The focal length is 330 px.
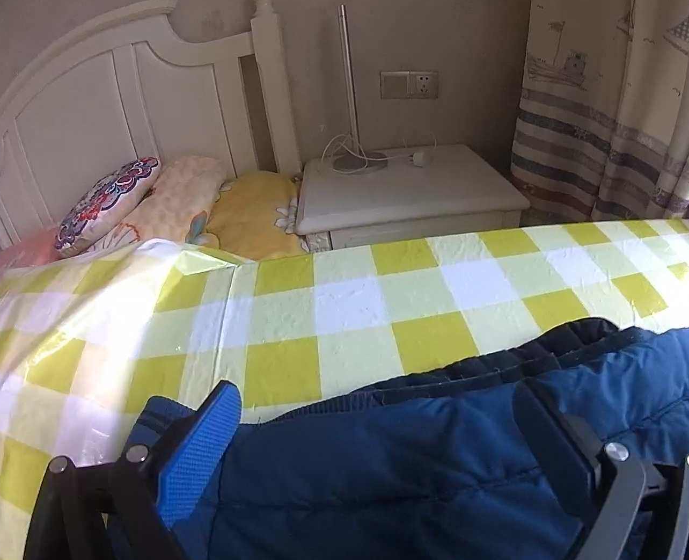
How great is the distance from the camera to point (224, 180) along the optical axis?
0.871 metres

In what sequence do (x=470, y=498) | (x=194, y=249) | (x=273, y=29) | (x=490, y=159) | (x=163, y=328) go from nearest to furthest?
(x=470, y=498), (x=163, y=328), (x=194, y=249), (x=273, y=29), (x=490, y=159)

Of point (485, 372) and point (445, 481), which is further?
point (485, 372)

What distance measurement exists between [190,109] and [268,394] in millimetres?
900

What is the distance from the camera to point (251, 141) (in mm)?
879

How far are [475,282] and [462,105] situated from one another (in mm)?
844

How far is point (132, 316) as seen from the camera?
0.883ft

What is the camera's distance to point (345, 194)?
2.445ft

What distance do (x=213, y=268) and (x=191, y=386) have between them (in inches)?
5.89

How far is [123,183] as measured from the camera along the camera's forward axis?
0.652m

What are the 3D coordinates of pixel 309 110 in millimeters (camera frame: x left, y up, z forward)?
(108, 487, 862)

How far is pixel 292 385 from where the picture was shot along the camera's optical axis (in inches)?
8.70

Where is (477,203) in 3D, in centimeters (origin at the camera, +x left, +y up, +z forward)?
(-28.8, 16.9, 66.7)

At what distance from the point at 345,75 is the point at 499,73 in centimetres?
47.9

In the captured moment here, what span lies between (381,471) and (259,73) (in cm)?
92.3

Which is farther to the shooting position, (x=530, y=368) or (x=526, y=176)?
(x=526, y=176)

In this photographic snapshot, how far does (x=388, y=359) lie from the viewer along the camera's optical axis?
228mm

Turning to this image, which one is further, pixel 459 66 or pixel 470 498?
pixel 459 66

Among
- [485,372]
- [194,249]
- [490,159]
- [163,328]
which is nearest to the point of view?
[485,372]

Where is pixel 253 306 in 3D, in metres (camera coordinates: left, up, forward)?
(0.081, -0.023, 0.284)

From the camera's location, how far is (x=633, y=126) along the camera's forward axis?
407 millimetres

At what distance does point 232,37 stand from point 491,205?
2.611 ft

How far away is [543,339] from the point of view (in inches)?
7.88
